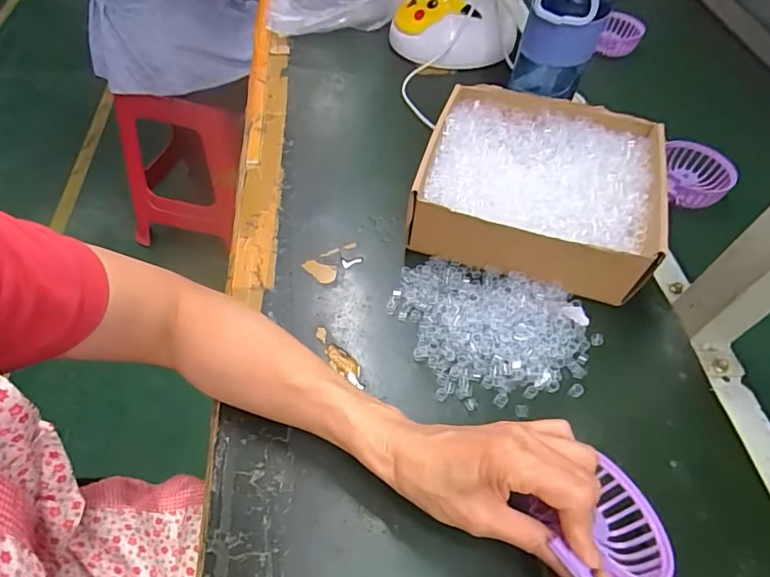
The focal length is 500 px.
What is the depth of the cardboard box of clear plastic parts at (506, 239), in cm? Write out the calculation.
Edges: (413, 179), (668, 249)
True span ≈ 26.3 cm
Span in the image = √((668 − 413)² + (249 − 179)²) = 264 px
Depth = focal length × true span / span in the image = 500 × 26.3 / 264 = 49.8 cm
